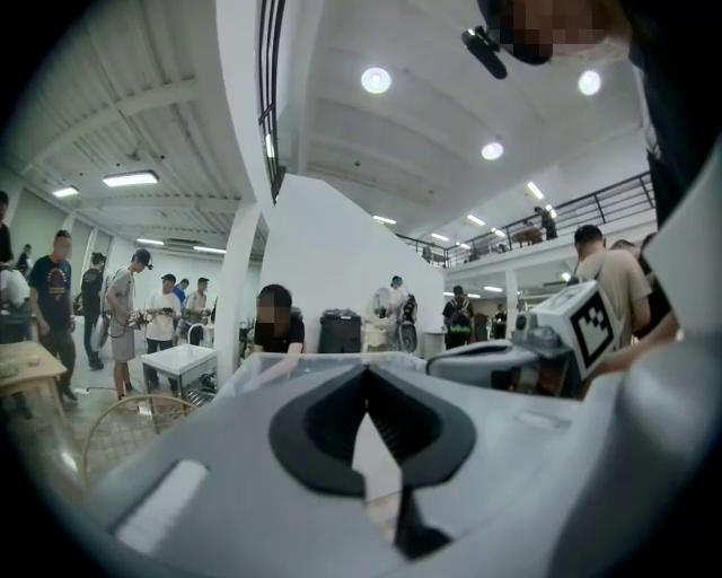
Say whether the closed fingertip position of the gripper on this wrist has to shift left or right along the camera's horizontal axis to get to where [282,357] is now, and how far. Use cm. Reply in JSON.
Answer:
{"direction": "left", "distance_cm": 30.2}

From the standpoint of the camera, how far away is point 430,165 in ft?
16.88

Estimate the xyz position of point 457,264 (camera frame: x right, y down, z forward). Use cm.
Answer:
(385.8, -66.4, 639.7)

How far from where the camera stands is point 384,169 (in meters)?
5.68

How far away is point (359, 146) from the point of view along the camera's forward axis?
15.684ft

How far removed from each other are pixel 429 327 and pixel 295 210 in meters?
3.82

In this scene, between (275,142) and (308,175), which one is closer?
(275,142)

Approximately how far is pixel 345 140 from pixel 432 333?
611.2cm

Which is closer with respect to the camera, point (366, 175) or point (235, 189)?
point (235, 189)

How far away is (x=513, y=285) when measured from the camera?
3768 millimetres

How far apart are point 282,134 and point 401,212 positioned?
6083 mm

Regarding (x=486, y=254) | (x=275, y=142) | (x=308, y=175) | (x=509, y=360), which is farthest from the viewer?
(x=308, y=175)

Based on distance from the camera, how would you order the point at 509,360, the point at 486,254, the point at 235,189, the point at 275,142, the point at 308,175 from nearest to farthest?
1. the point at 509,360
2. the point at 235,189
3. the point at 275,142
4. the point at 486,254
5. the point at 308,175

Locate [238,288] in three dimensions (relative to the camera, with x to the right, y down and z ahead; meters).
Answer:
(-1.483, 0.089, 1.773)

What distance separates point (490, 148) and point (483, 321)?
13.811ft

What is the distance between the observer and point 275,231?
111.47 inches

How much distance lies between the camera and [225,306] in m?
1.65

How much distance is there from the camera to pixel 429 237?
9782 mm

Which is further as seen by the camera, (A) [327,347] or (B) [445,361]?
(A) [327,347]

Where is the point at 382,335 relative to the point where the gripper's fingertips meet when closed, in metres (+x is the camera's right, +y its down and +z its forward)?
(0.349, 0.911, 2.784)

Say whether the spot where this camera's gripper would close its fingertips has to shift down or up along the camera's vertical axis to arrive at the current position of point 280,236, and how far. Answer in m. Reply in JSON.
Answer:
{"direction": "up", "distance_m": 0.858}

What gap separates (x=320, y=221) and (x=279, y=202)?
0.91m

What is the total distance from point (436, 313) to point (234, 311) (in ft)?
12.92

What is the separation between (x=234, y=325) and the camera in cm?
166.8

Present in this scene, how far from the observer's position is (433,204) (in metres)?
7.11

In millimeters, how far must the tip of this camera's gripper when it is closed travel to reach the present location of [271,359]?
595

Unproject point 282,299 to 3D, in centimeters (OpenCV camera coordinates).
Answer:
(-54.9, 12.8, 109.9)
